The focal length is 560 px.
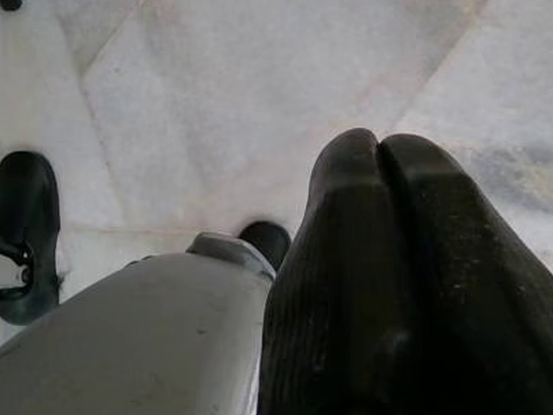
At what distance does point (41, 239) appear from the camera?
25.55 inches

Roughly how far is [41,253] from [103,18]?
279 millimetres

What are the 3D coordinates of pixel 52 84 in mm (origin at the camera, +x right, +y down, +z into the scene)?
(-262, -145, 660)

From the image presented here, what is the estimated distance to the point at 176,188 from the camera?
2.162 ft

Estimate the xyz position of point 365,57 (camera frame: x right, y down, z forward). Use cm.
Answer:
(10.3, -17.4, 63.0)

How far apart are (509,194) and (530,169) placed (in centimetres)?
3.7

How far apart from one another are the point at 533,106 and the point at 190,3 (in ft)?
1.364

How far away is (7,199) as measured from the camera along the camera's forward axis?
0.643 m

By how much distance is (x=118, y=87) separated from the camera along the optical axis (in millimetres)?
655

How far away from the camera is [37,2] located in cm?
65.2

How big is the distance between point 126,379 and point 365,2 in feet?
1.907

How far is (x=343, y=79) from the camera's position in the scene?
0.634m

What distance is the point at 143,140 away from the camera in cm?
65.7

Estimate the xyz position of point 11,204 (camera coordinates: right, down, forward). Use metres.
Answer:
(-0.295, -0.005, 0.641)

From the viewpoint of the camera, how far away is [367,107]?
2.082 feet

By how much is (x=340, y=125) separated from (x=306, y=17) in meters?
0.132

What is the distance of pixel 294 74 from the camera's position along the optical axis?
638 mm

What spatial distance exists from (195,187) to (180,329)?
502 millimetres
